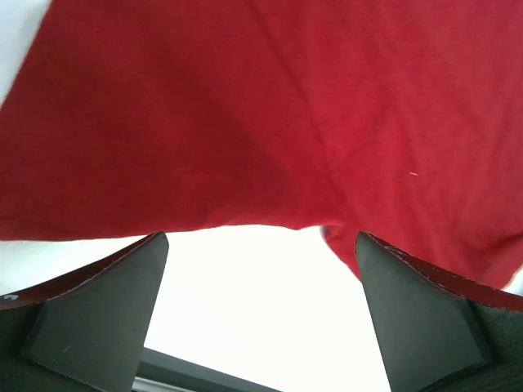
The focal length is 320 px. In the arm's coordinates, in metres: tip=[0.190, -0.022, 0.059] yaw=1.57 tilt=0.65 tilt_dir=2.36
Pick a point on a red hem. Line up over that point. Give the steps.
Red hem: at (246, 220)
Going straight down, the gripper lands at: (225, 210)
Gap right in the image ≈ 0.011 m
Gap up in the image ≈ -0.008 m
Image right, in the arm's axes = (cos(yaw), sin(yaw)) = (cos(1.57), sin(1.57)) = (0.001, 1.000)
Image up, in the arm's axes = (-sin(yaw), cos(yaw)) = (-1.000, 0.001)
Move = gap right × image right + gap up × image up = 0.011 × (0.001, 1.000) + (-0.008) × (-1.000, 0.001) = (0.008, 0.011) m
Target = tip + move = (0.190, -0.022) + (0.008, 0.011) = (0.198, -0.011) m
Length of the move = √(0.008² + 0.011²) = 0.014 m
Lined up before the move (within 0.02 m)? 0.014 < 0.02, so yes
